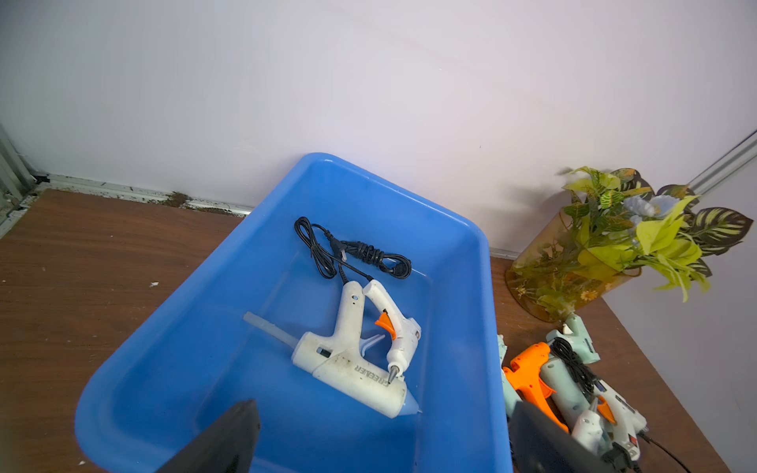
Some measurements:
- Could you work out how far sideways the hand must move to line up with the white glue gun at (403,329)?
- 33 millimetres to the right.
- I want to know how far the orange glue gun at (526,383) is from the camera.
- Approx. 402 millimetres.
- to reach the orange glue gun at (526,383) do the jaws go right?
- Yes.
- How much approach distance remains between the fingertips and the white glue gun at (403,329)?
- Approx. 213 millimetres.
